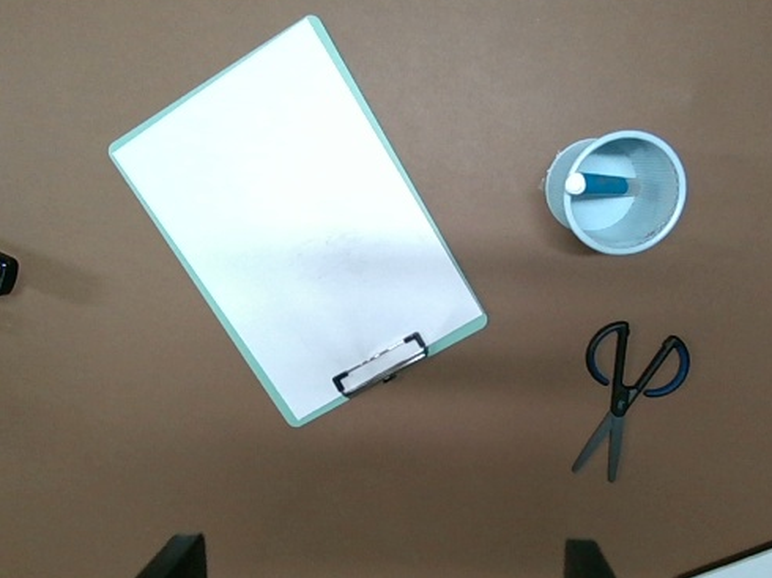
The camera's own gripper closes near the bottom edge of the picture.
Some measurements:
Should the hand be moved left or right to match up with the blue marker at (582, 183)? right
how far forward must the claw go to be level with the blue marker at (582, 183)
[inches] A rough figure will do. roughly 11in
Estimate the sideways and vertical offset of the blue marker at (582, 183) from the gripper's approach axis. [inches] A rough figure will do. right by 5in; up by 5in
